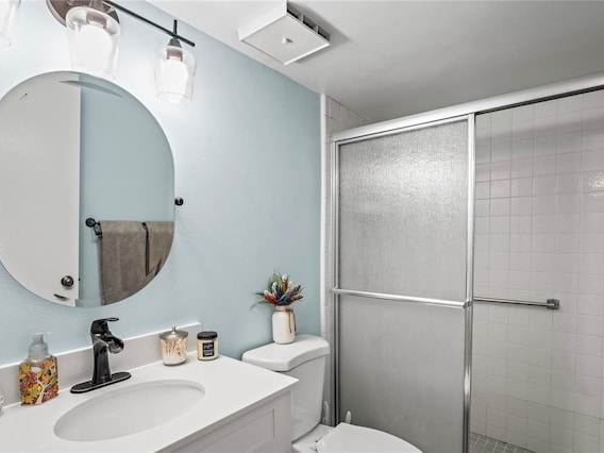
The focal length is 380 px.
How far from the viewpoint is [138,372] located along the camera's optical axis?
1.26 meters

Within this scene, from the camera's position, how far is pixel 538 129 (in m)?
2.25

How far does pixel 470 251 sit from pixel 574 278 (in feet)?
3.13

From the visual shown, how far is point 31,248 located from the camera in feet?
3.54

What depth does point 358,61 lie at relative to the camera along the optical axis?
5.83ft

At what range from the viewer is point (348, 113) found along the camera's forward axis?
2.38m

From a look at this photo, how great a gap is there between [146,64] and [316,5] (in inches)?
25.2

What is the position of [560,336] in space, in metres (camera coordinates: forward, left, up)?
(2.15, -1.49, -0.63)

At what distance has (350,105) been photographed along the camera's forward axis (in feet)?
7.70

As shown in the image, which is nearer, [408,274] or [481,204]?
[408,274]

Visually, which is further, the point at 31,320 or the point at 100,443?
the point at 31,320

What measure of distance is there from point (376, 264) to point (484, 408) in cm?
132

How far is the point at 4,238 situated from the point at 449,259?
5.32 feet

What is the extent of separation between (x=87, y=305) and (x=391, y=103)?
6.39 feet

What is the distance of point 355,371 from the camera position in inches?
81.3

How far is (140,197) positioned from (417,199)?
1.22 metres

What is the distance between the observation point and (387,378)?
193 cm

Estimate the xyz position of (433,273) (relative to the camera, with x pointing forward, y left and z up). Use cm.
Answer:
(176, -62, -22)

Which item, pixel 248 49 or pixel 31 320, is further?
pixel 248 49

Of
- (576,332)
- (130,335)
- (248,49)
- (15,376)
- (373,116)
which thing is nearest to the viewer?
(15,376)

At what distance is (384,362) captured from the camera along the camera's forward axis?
1.95 metres

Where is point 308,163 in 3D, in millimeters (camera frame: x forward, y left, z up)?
(2086, -39, 349)

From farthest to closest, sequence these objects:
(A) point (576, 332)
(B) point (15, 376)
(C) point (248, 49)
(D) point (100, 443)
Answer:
(A) point (576, 332) → (C) point (248, 49) → (B) point (15, 376) → (D) point (100, 443)
